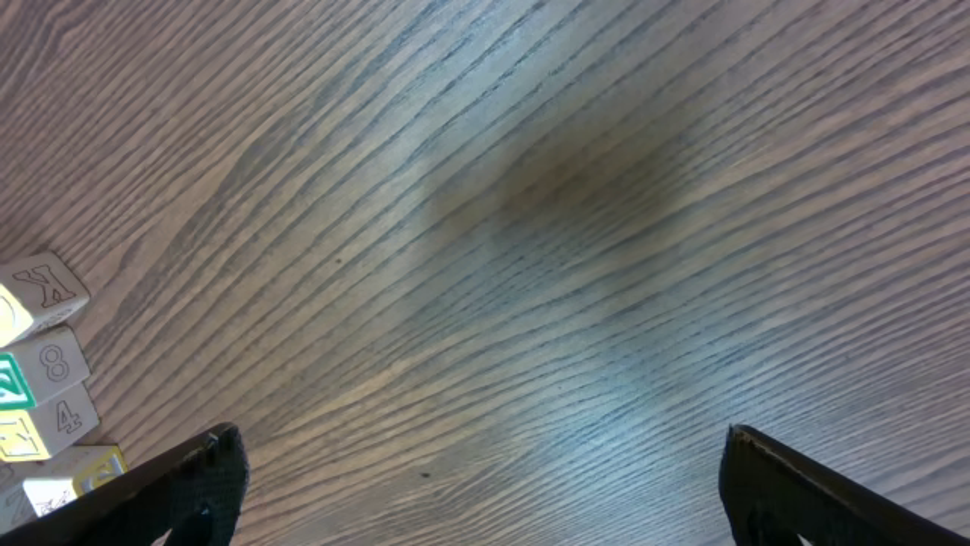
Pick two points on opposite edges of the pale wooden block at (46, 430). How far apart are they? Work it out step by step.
Actual size ≈ 2.7 cm
Edges: (38, 406), (54, 454)
Size in pixels = √((54 - 38)² + (454 - 406)²) = 51 px
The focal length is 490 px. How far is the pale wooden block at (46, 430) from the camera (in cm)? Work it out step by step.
Depth = focal length · actual size / size in pixels = 490 · 2.7 / 51 = 25.9 cm
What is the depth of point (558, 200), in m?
0.206
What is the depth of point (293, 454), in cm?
26.7
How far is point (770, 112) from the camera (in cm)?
18.6
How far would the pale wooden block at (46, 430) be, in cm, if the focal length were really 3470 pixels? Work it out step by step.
Depth = focal length · actual size / size in pixels = 3470 · 2.7 / 51 = 183.7 cm
